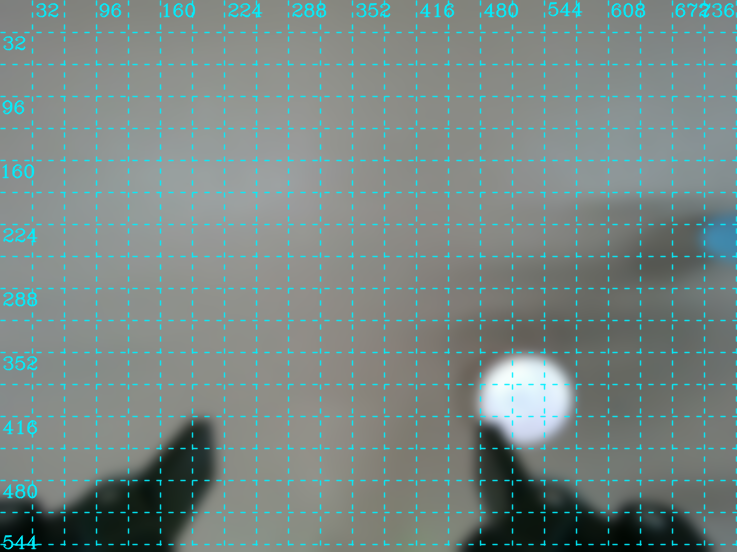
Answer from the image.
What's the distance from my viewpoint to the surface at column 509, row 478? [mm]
~115 mm.
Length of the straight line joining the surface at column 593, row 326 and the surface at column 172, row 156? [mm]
~607 mm.
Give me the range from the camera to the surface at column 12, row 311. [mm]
~617 mm.
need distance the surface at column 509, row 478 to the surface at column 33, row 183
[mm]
~705 mm.
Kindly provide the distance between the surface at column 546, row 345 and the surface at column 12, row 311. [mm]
~743 mm.
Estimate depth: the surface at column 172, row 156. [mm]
~582 mm.
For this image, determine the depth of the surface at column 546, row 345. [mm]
~611 mm.
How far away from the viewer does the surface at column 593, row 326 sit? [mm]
~605 mm.
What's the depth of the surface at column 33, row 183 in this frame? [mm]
~591 mm.
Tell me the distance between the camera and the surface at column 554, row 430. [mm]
~596 mm.
